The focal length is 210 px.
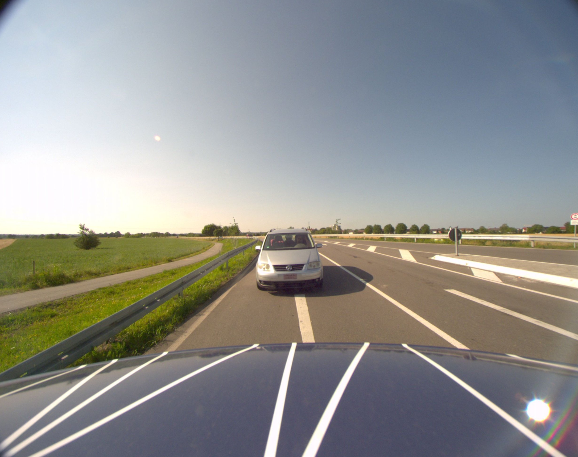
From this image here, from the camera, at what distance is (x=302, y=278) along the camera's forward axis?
16.6 ft

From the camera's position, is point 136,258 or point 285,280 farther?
point 136,258

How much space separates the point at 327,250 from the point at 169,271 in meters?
11.3

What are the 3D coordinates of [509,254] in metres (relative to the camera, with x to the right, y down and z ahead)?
(11.47, 1.34, 10.77)

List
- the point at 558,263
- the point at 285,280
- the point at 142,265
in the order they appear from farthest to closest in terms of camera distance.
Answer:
1. the point at 142,265
2. the point at 558,263
3. the point at 285,280

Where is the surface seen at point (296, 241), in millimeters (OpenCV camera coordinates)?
(288, 449, 7107)

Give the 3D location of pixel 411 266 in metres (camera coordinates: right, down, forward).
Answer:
(5.13, 1.58, 8.71)

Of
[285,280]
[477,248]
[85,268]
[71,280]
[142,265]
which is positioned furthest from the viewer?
[142,265]

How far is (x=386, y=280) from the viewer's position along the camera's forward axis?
6687 millimetres

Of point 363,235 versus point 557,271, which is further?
point 363,235

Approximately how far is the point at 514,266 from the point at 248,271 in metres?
9.73

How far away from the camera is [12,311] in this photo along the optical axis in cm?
697

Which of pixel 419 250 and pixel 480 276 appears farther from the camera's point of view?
pixel 419 250

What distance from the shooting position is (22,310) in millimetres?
7001

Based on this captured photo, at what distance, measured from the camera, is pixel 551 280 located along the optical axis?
211 inches

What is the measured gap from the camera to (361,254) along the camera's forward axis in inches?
528

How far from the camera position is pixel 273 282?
4.96 metres

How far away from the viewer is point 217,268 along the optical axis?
7.50m

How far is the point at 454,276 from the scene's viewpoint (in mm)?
6742

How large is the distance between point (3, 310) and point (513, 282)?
15.6m

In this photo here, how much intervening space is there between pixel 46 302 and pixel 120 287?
242 cm

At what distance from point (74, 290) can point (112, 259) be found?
15623mm

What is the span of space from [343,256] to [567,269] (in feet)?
27.5
